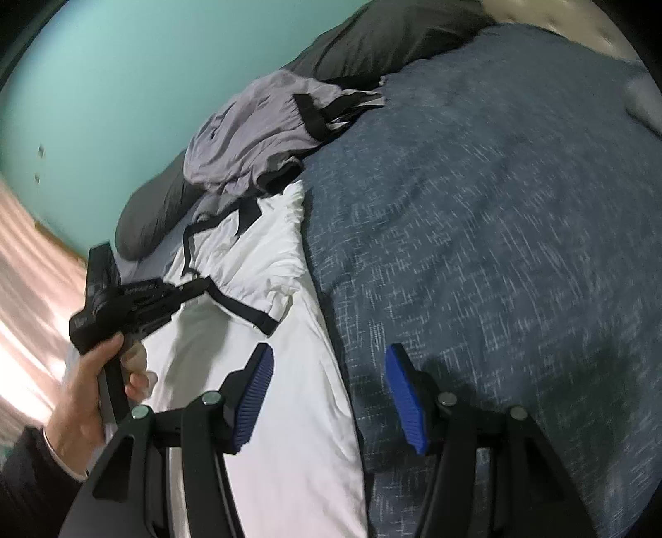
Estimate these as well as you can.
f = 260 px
Is it the surface at <247, 138> or the surface at <426, 222> that's farther from the camera? The surface at <247, 138> sits farther back.
What's the distance from my viewpoint to the surface at <144, 254>? 90.7 centimeters, roughly.
Please tell me the depth of the surface at <223, 94> as seen from the camera. That's 67.6 centimeters.
How far apart are the surface at <223, 94> and the surface at <431, 84> in real space, point to point? Close to 74.7 centimeters.
